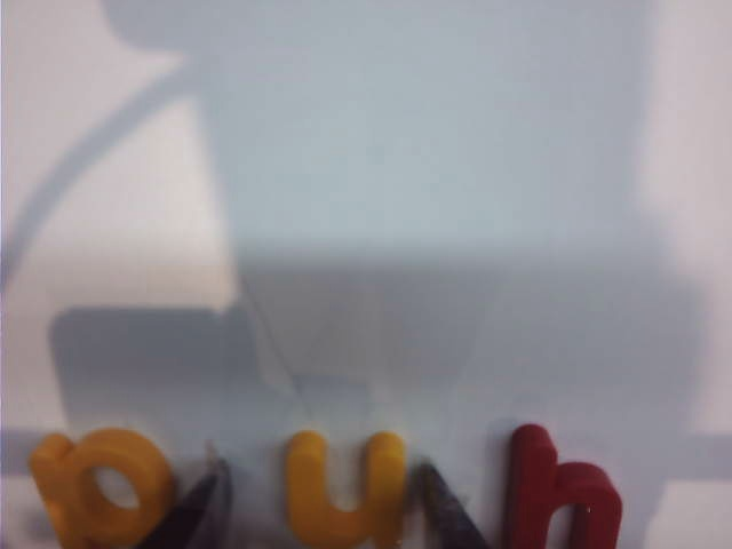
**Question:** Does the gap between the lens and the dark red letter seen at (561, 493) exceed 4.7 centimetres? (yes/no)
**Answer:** Yes

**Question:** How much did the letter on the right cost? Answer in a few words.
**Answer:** Can't tell from the photo

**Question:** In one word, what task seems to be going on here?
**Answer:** Spelling

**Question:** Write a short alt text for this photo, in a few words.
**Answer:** Colorful plastic letters on a pale surface

